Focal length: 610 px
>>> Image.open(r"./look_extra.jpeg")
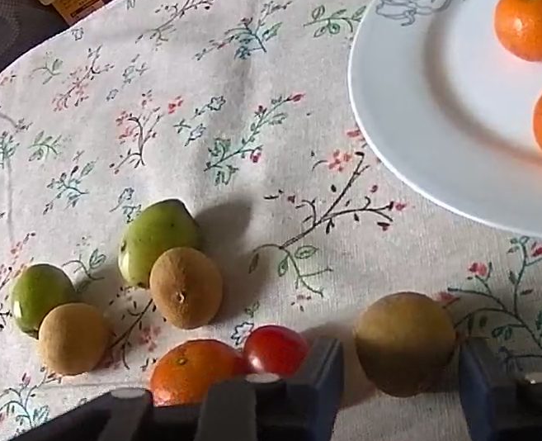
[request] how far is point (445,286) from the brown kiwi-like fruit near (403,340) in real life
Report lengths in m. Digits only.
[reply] 0.048
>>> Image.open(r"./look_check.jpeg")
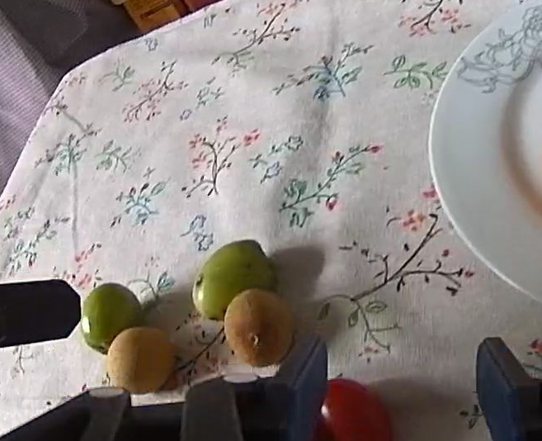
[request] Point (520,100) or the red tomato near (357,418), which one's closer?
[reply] red tomato near (357,418)
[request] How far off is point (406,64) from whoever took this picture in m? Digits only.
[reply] 0.310
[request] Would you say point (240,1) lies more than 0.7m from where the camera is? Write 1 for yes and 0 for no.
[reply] 0
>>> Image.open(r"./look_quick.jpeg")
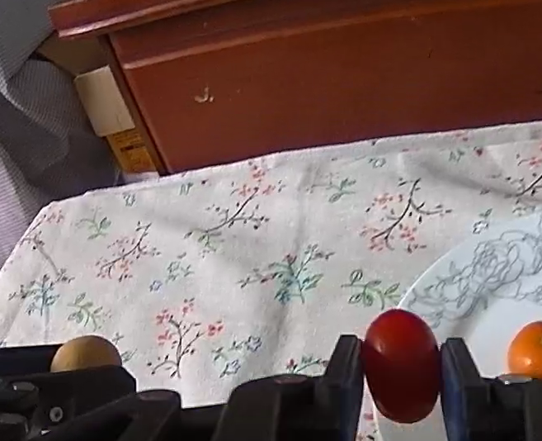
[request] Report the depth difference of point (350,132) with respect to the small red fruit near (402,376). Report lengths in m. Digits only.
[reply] 0.293
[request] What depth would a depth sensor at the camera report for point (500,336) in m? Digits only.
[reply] 0.280
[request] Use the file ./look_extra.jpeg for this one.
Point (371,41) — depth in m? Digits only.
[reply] 0.247
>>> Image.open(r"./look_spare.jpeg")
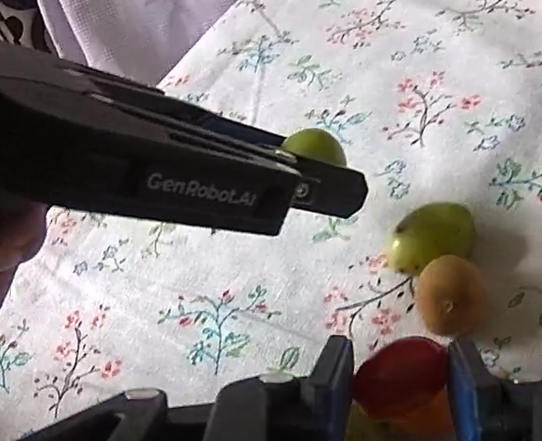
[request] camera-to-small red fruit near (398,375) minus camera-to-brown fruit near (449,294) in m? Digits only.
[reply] -0.076
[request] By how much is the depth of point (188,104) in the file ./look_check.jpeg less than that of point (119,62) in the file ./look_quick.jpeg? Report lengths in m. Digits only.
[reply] 0.059
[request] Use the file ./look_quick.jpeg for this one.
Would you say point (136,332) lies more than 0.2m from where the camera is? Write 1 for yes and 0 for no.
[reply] 1
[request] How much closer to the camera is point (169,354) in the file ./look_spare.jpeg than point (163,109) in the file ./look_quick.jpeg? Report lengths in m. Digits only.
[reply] 0.189
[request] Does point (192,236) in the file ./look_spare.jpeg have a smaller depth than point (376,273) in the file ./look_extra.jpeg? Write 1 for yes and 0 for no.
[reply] 0
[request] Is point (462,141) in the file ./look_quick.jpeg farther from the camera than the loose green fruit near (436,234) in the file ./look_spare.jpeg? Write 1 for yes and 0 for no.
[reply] 1
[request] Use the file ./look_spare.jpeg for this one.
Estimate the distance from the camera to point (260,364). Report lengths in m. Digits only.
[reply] 0.245
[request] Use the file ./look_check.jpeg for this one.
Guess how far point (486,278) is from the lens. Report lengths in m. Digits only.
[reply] 0.215
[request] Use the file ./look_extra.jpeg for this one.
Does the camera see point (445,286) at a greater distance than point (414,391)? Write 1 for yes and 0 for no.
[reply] 1
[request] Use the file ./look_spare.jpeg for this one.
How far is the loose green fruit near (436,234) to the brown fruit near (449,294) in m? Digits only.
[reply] 0.028
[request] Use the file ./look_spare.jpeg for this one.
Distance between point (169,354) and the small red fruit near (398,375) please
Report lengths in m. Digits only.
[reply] 0.154
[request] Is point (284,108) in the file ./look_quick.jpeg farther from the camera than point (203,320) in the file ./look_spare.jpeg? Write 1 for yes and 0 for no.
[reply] 1
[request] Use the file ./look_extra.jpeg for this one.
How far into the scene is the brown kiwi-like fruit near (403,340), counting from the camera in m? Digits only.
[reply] 0.140
